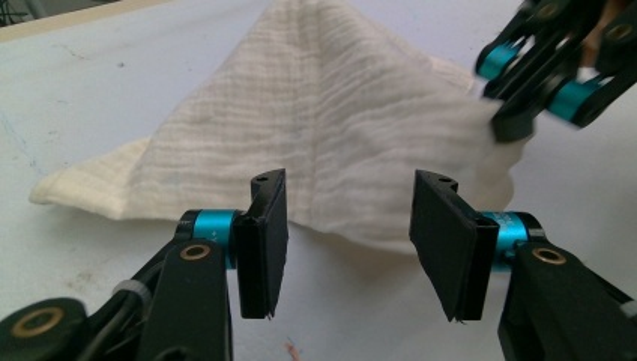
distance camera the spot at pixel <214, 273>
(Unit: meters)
0.062 m
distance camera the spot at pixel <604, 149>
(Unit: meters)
0.260 m
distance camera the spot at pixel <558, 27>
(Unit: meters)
0.128 m
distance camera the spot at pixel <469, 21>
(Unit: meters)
0.401 m
